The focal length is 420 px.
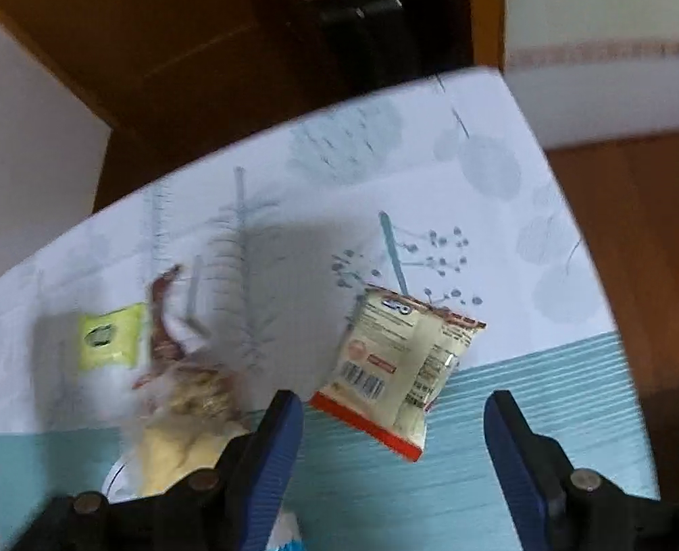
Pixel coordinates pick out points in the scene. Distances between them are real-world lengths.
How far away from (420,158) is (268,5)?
3.779ft

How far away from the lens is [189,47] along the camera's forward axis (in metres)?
1.17

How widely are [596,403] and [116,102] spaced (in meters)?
1.67

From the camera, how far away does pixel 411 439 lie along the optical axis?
19.4 centimetres

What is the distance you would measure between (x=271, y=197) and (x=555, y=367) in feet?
0.71

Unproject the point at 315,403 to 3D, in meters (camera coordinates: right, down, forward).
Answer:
(-0.015, 0.073, 0.228)

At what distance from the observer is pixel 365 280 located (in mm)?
246

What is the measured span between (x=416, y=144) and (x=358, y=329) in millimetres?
134

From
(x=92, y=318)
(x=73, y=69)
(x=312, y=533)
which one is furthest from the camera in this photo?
(x=73, y=69)

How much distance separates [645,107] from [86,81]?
175.0 cm

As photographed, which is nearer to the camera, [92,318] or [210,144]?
[92,318]

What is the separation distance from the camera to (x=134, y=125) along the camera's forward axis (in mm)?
1441

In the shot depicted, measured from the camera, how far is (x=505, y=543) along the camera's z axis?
0.17 meters

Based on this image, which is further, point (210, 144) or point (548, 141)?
point (210, 144)

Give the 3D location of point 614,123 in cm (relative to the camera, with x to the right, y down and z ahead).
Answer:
(67.4, -39.5, 81.6)

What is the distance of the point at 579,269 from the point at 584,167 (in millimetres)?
872

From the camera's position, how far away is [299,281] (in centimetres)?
25.9

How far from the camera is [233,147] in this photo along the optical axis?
31.9 centimetres

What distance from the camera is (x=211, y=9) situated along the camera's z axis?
104.7 centimetres

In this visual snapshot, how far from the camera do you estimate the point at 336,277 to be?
0.25m

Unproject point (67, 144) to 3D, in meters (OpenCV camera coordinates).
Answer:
(-0.965, -0.459, 1.166)

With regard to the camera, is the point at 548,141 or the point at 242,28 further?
the point at 242,28

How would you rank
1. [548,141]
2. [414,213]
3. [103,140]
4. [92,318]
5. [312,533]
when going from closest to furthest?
1. [312,533]
2. [414,213]
3. [92,318]
4. [548,141]
5. [103,140]
